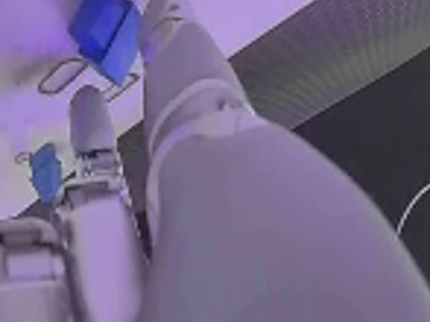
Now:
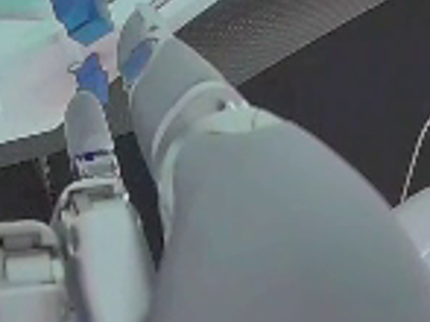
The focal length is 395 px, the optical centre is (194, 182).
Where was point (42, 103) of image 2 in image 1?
out of view
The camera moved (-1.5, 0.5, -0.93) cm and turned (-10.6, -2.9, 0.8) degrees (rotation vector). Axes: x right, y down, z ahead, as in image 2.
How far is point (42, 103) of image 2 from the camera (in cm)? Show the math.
Same point in image 1: out of view, so can't triangulate
Depth by eye ≈ 27.8 cm
